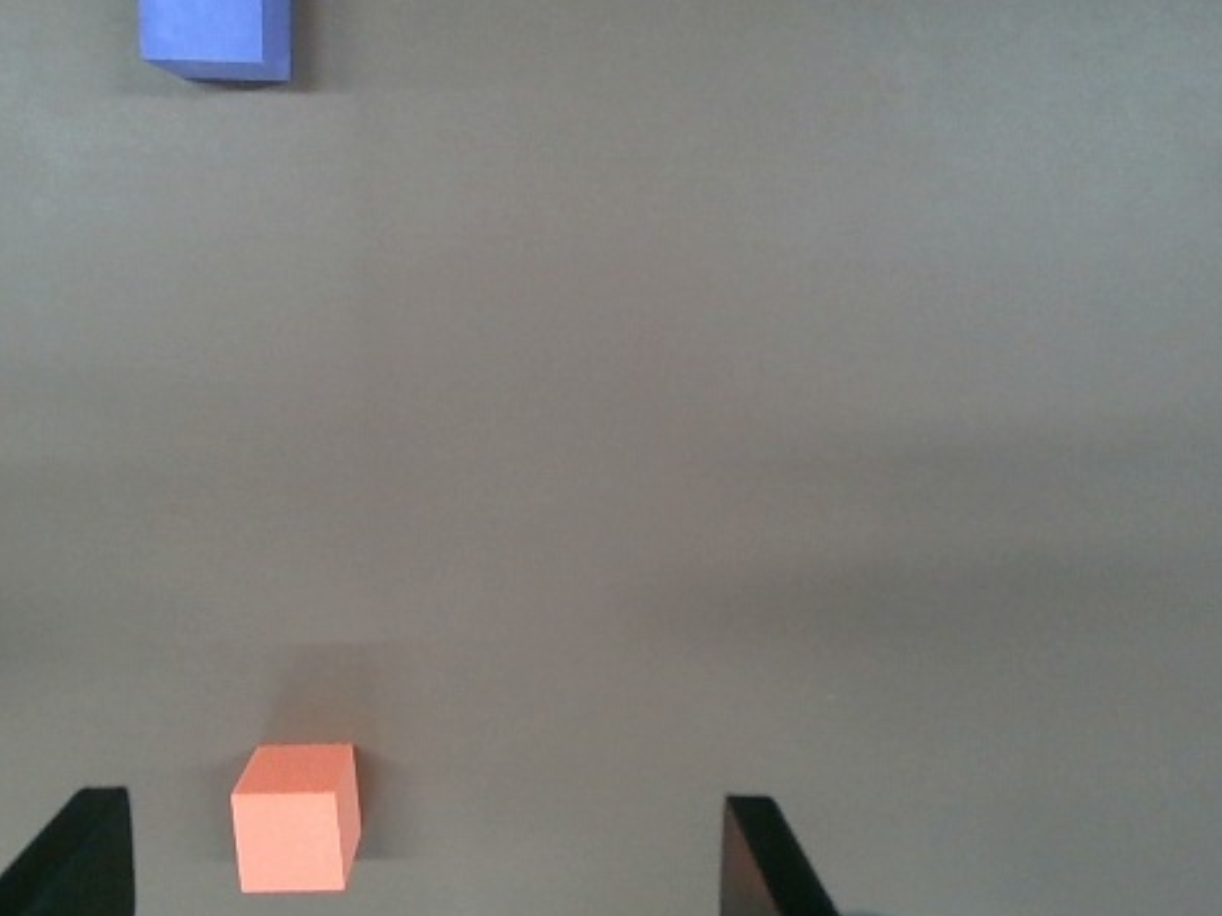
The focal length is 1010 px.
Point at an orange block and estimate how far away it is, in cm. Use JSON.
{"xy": [297, 818], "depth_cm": 57.1}
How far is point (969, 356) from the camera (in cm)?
56.7
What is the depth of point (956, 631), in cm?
60.2
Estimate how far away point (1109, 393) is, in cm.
57.1
